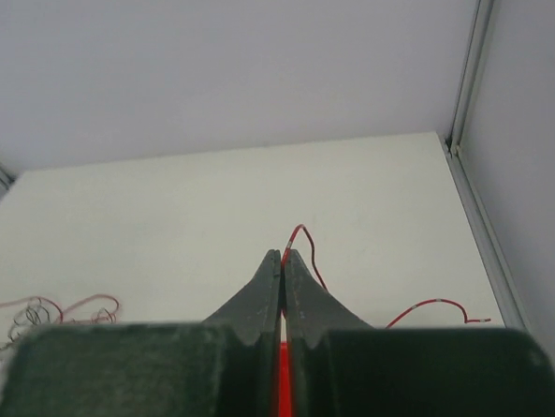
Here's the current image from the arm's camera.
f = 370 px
In this picture, how far from the camera is point <226, 220>?
a. 6.23 m
b. 0.76 m
c. 3.09 m
d. 1.53 m
b. 0.76 m
What distance separates point <313, 36> from point <384, 174>?
a. 0.07 m
b. 0.03 m
c. 0.14 m
d. 0.31 m
d. 0.31 m
Q: distance between point <163, 52> and point <390, 191>?
a. 0.38 m
b. 0.54 m
b. 0.54 m
So how far away from us is point <163, 52> in this picture?
a. 1.29 m
b. 0.43 m
c. 2.24 m
d. 0.75 m
d. 0.75 m
Tell me how far into the scene point <313, 36> sits, measured from the camera.
a. 0.70 m
b. 1.27 m
a. 0.70 m
For my depth test, please say which of point <294, 102> and point <490, 105> is the farther object.
a. point <294, 102>
b. point <490, 105>
a. point <294, 102>
